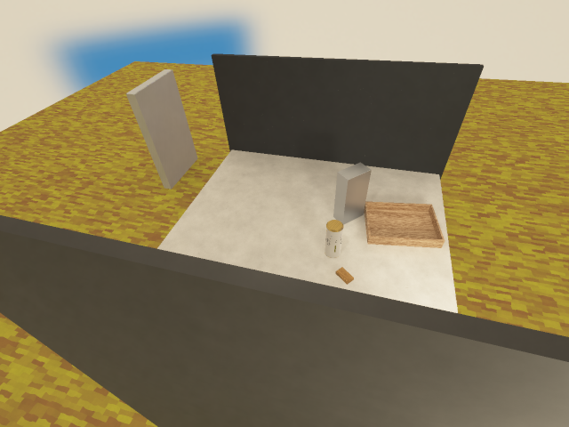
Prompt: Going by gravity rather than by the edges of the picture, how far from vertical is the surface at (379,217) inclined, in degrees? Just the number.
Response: 90

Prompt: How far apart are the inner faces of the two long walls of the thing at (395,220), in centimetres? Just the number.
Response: 17.0

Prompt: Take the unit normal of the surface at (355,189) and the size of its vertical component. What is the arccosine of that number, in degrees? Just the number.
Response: 90

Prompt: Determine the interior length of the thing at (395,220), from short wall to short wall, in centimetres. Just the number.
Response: 23.1

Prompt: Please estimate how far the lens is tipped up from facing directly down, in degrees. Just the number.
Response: 47

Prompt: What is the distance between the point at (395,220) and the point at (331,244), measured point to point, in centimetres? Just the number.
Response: 31.1

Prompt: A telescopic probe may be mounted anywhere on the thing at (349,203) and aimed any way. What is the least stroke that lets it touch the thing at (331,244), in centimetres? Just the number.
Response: 10.9

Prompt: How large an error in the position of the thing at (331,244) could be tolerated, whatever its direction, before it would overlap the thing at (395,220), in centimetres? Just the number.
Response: 10.3

